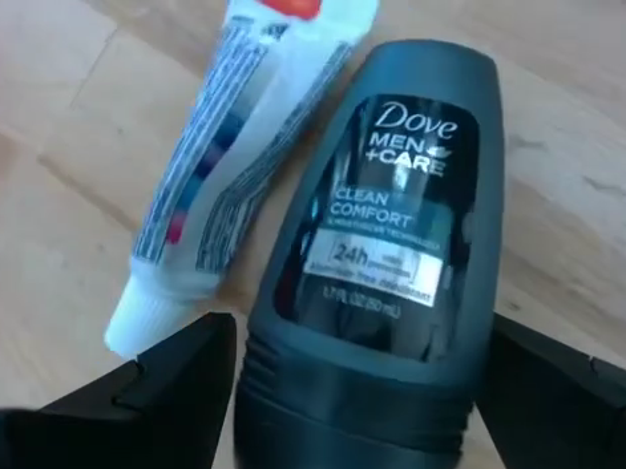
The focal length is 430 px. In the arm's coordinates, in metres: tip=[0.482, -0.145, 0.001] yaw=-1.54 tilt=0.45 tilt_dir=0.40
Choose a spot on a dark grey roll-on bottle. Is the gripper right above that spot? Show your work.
Dark grey roll-on bottle: at (388, 239)
Spot straight below the gripper: (344, 318)
Gap right in the picture ≈ 0.011 m
Gap up in the picture ≈ 0.018 m
Picture right, in the arm's axes = (cos(yaw), sin(yaw)) = (cos(-1.54), sin(-1.54)) = (0.031, -1.000)
Picture up, in the arm's axes = (-sin(yaw), cos(yaw)) = (1.000, 0.031)
Move = gap right * picture right + gap up * picture up = 0.011 * (0.031, -1.000) + 0.018 * (1.000, 0.031) = (0.018, -0.010) m
Target = tip + move = (0.482, -0.145) + (0.018, -0.010) = (0.500, -0.155) m
Length of the move = sqrt(0.018^2 + (-0.010)^2) = 0.021 m
Lined up (within 0.02 m)? 0.021 >= 0.02, so no
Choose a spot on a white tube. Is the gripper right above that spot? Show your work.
White tube: at (237, 160)
Spot straight below the gripper: (344, 318)
Gap right in the picture ≈ -0.022 m
Gap up in the picture ≈ 0.037 m
Picture right, in the arm's axes = (cos(yaw), sin(yaw)) = (cos(-1.54), sin(-1.54)) = (0.031, -1.000)
Picture up, in the arm's axes = (-sin(yaw), cos(yaw)) = (1.000, 0.031)
Move = gap right * picture right + gap up * picture up = -0.022 * (0.031, -1.000) + 0.037 * (1.000, 0.031) = (0.036, 0.023) m
Target = tip + move = (0.482, -0.145) + (0.036, 0.023) = (0.518, -0.122) m
Length of the move = sqrt(0.036^2 + 0.023^2) = 0.043 m
Lined up (within 0.02 m)? 0.043 >= 0.02, so no
